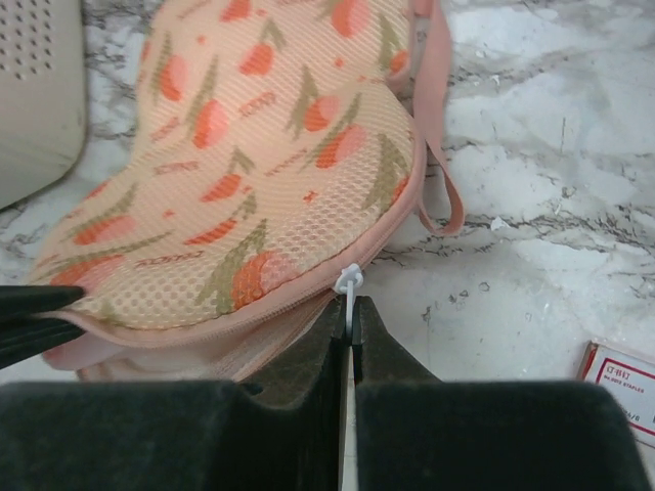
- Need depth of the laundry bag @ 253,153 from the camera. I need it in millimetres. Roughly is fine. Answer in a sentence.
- The camera is 225 millimetres from the laundry bag @ 253,153.
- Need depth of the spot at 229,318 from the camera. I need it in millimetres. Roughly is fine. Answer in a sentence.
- The camera is 133 millimetres from the spot at 229,318.
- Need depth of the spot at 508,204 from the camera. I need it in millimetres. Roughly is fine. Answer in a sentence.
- The camera is 247 millimetres from the spot at 508,204.
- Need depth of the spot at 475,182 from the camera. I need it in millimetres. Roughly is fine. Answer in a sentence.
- The camera is 255 millimetres from the spot at 475,182.
